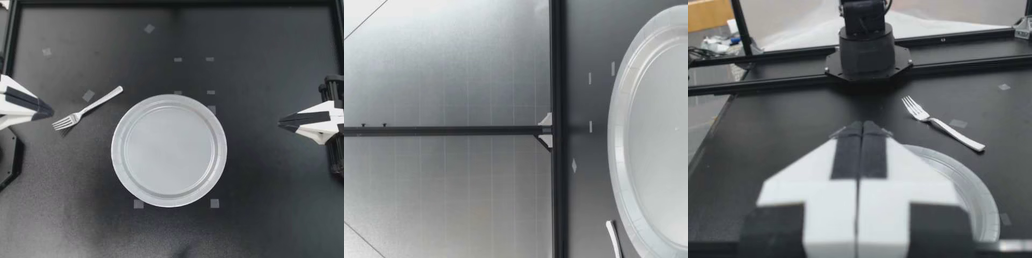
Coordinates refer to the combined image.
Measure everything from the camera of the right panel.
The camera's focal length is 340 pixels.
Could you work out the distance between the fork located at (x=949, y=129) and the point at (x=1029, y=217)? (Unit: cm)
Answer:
I'd say 21.0 cm.
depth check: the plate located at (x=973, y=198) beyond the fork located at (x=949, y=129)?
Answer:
nope
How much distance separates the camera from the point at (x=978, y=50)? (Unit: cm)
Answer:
Estimated at 90.0 cm.
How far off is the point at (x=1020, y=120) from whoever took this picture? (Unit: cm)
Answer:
Roughly 61.3 cm.
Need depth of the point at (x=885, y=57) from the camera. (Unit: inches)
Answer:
Close to 30.7 in.
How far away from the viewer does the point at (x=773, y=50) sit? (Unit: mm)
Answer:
It's 1040 mm away.
